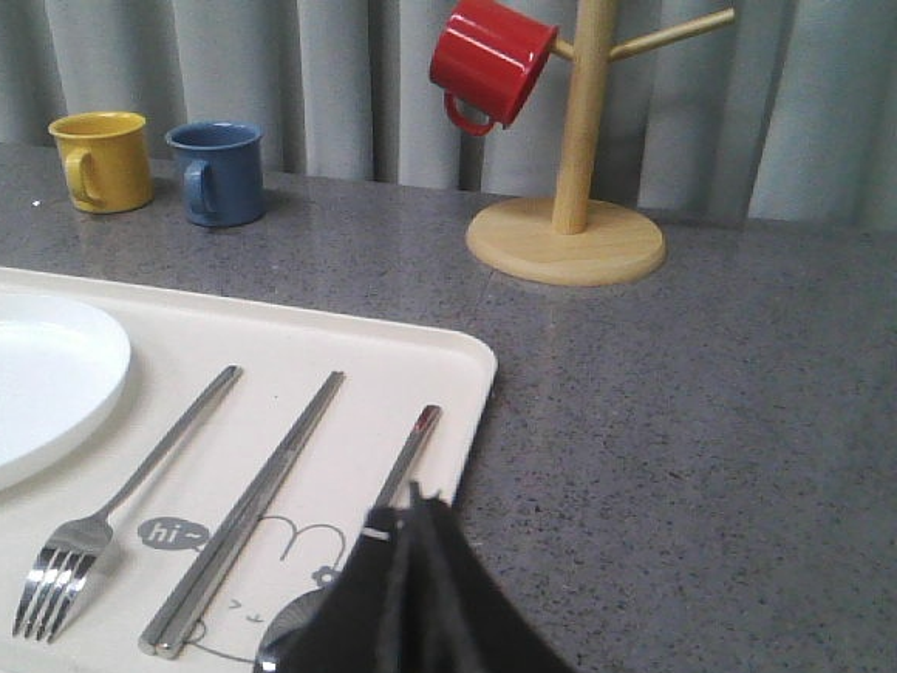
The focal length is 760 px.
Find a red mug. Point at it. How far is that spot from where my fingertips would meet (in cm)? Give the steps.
Where the fingertips would meet: pixel (416, 562), depth ≈ 11.7 cm
Red mug: pixel (492, 50), depth ≈ 50.2 cm
Ahead = object depth - fingertip depth = 50.2 - 11.7 = 38.5 cm
Right of the fingertips ≈ 5.9 cm
Down from the fingertips ≈ -23.0 cm
Distance = √(ahead² + right² + down²) = √(38.5² + 5.9² + (-23.0)²) = 45.2 cm
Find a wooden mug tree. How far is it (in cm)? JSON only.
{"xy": [568, 240], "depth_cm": 56.2}
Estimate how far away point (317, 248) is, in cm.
57.8
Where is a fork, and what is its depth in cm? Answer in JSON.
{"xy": [56, 576], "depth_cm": 29.5}
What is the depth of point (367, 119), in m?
0.70
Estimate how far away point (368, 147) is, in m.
0.71
